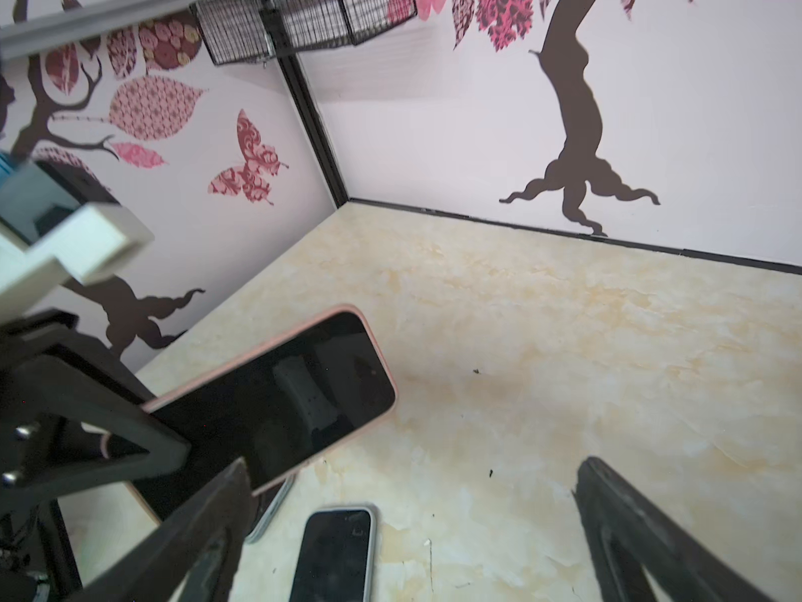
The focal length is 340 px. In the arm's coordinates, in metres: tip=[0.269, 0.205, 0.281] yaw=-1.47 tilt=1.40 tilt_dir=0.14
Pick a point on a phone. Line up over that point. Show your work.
Phone: pixel (279, 397)
Going straight down, the gripper lands: below the picture
Offset right in the picture ≈ -0.092 m
Offset up in the picture ≈ 0.075 m
Picture right, in the arm's axes = (cos(yaw), sin(yaw)) = (cos(-1.47), sin(-1.47)) = (0.101, -0.995)
Picture up, in the arm's axes = (-sin(yaw), cos(yaw)) = (0.995, 0.101)
Move = offset right × picture right + offset up × picture up = -0.092 × (0.101, -0.995) + 0.075 × (0.995, 0.101) = (0.065, 0.099) m
Goal = tip + move = (0.269, 0.205) + (0.065, 0.099) = (0.334, 0.304) m
Distance to move = √(0.065² + 0.099²) = 0.118 m
Lined up before moving (within 0.02 m)? 0.118 ≥ 0.02, so no
